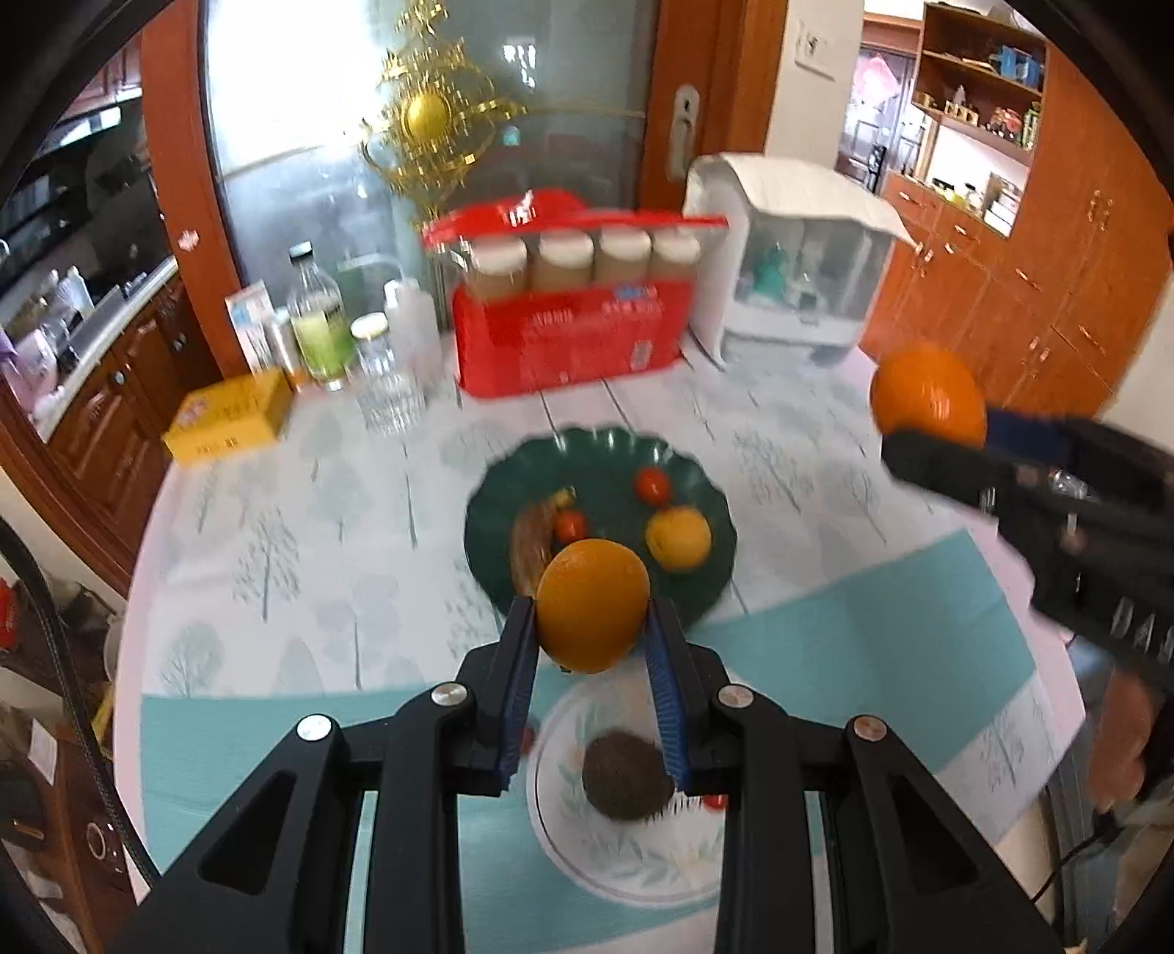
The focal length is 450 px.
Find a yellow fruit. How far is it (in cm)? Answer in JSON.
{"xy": [679, 540], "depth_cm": 36.4}
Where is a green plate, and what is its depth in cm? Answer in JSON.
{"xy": [701, 588], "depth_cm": 37.1}
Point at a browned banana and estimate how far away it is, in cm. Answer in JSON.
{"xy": [530, 547], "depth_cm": 35.8}
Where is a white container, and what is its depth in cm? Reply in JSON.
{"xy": [797, 257], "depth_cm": 47.7}
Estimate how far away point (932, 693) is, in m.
0.317
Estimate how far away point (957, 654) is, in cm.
34.1
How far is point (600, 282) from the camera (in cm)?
44.3
